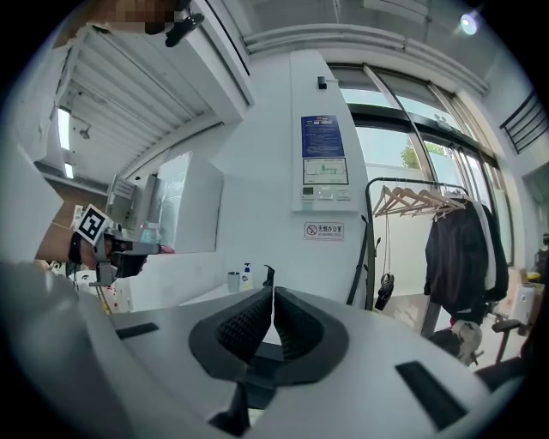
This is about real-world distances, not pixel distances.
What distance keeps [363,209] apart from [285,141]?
0.802m

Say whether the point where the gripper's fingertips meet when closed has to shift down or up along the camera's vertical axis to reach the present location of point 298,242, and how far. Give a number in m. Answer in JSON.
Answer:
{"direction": "down", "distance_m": 0.080}

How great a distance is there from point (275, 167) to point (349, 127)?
2.320ft

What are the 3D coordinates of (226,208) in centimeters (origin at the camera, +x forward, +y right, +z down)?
(101.9, -39.7, -10.8)

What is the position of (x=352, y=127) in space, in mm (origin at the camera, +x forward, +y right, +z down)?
(823, 633, -774)

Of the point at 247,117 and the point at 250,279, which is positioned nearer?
the point at 250,279

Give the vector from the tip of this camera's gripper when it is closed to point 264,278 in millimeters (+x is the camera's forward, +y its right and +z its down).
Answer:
(745, -61, 336)

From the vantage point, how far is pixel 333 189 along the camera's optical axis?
0.783 m

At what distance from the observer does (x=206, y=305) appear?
0.069 m

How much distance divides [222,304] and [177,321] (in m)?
0.032

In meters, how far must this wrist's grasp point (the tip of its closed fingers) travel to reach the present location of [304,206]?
0.754

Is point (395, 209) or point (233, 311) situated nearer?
point (233, 311)

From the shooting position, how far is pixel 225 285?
83.8cm

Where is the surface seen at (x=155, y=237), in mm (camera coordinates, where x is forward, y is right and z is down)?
(662, -770, 103)

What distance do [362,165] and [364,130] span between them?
97.9 cm

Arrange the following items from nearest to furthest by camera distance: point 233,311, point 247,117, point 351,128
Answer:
1. point 233,311
2. point 351,128
3. point 247,117

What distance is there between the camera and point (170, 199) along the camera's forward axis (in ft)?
2.332

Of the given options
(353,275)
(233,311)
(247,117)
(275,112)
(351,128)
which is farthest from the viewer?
(247,117)

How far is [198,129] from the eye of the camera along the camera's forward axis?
1324 mm

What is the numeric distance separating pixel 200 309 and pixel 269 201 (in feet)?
2.916

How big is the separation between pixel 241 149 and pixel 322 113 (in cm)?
80.3

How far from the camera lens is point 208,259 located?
81.1 cm

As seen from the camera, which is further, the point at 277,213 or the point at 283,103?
the point at 283,103

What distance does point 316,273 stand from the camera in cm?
77.0

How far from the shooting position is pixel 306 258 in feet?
2.638

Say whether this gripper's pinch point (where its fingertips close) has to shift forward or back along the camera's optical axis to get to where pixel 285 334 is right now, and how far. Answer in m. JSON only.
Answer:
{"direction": "back", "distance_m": 0.022}

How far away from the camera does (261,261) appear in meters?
0.877
